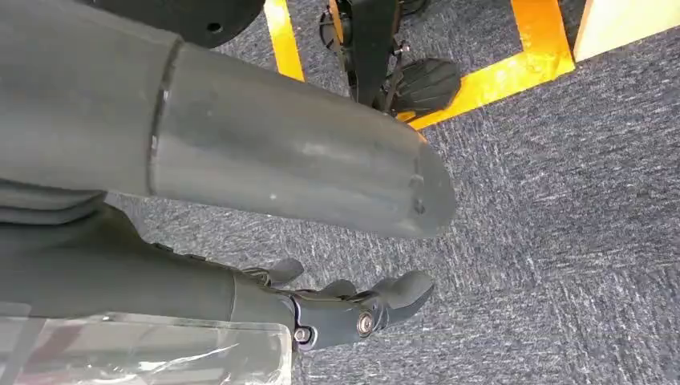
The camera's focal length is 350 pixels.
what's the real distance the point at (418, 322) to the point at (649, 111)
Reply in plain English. Straight-line distance, the point at (418, 322) to the point at (649, 111): 22.0 inches.
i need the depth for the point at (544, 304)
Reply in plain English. The point at (544, 304) has a depth from the camera of 24.7 inches.
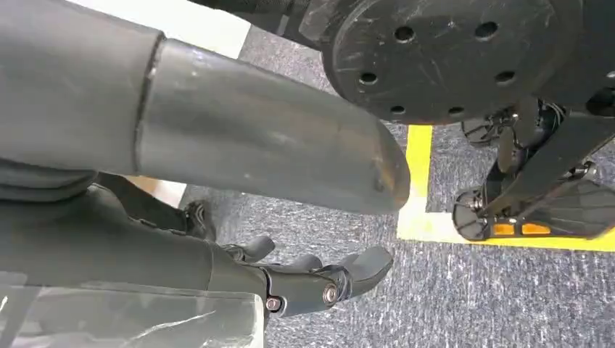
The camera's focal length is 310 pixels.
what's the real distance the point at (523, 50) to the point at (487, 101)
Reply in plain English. Straight-line distance, the point at (523, 50) to the point at (487, 101): 1.5 inches.
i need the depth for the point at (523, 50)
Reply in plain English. The point at (523, 50) has a depth from the camera of 5.9 inches.
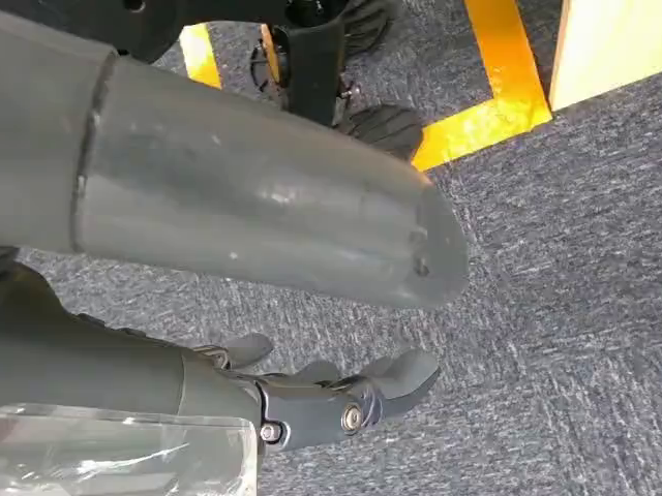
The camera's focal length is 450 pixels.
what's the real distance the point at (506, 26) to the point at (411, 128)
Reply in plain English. Straight-line distance, the point at (506, 26) to the point at (411, 128): 8.5 inches.
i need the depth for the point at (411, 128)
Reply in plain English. The point at (411, 128) has a depth from the camera of 29.3 inches.
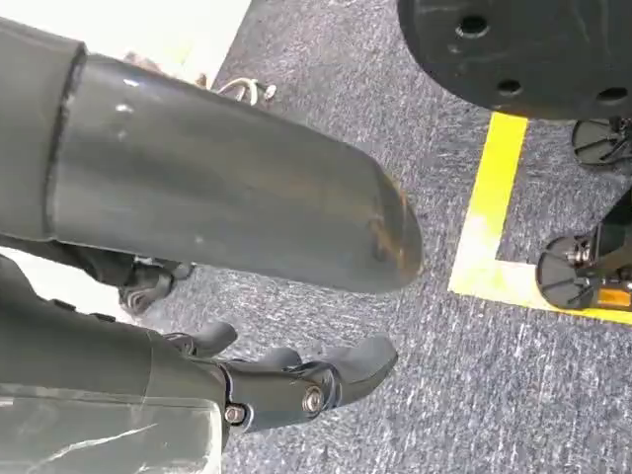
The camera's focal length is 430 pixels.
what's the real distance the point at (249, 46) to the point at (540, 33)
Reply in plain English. Straight-line distance, the point at (249, 46) to the point at (540, 33): 65.1 inches.
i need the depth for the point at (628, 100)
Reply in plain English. The point at (628, 100) has a depth from the camera of 6.6 inches.
